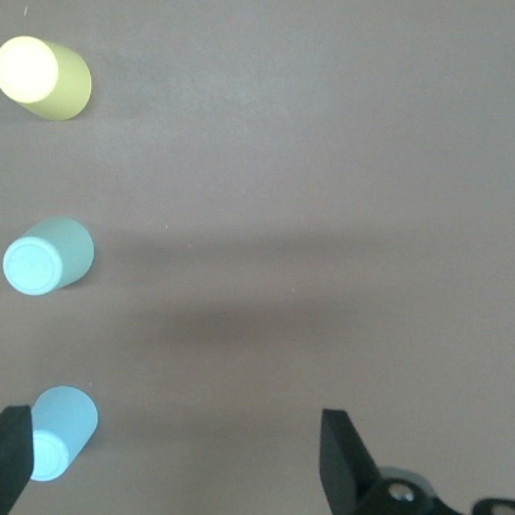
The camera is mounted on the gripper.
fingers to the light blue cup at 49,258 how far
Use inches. ~12.8 in.
